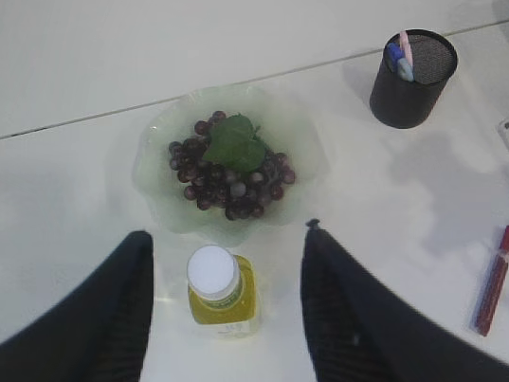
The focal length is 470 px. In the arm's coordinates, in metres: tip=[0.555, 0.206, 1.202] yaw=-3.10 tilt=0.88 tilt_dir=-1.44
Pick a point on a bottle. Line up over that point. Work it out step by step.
Bottle: at (218, 289)
Spot straight below the gripper: (260, 369)
Offset right in the picture: about -0.026 m
Offset up in the picture: about 0.042 m
Picture right, in the arm's axes = (cos(yaw), sin(yaw)) = (cos(-3.10), sin(-3.10)) = (-0.999, -0.042)
Picture up, in the arm's axes = (-sin(yaw), cos(yaw)) = (0.042, -0.999)
Move = offset right * picture right + offset up * picture up = -0.026 * (-0.999, -0.042) + 0.042 * (0.042, -0.999) = (0.028, -0.041) m
Target = tip + move = (0.555, 0.206) + (0.028, -0.041) = (0.583, 0.165) m
Distance to move = sqrt(0.028^2 + (-0.041)^2) = 0.050 m
Lined up to begin with (within 0.02 m)? 0.050 >= 0.02, so no
